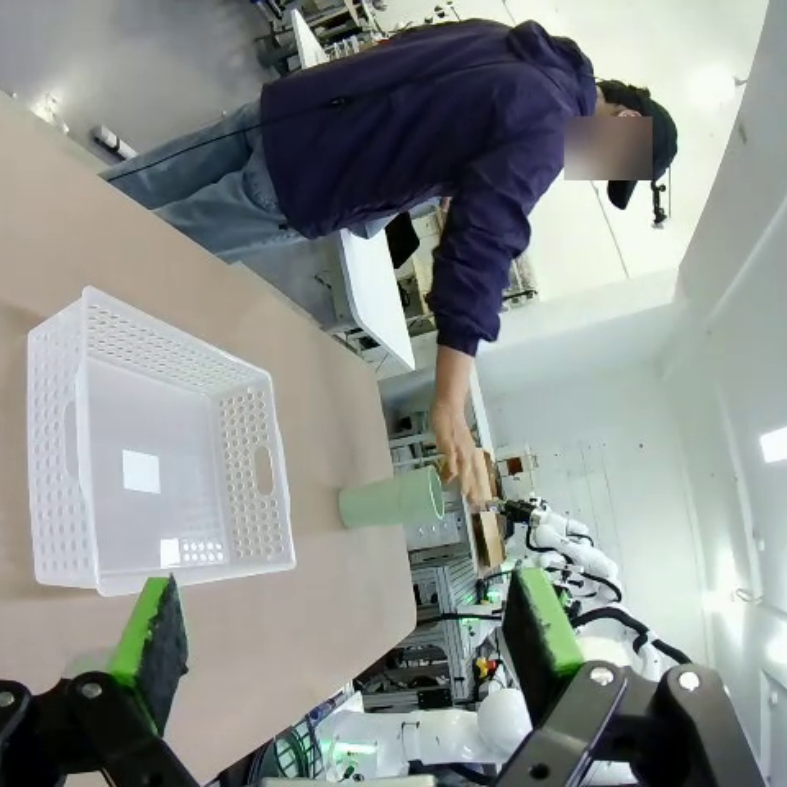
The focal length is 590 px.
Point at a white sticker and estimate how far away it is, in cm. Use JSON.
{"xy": [140, 466], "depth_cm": 51.6}
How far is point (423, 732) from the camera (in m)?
0.978
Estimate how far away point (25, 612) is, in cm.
35.5
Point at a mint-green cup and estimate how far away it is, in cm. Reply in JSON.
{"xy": [409, 499], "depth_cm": 89.2}
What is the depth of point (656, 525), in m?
4.259
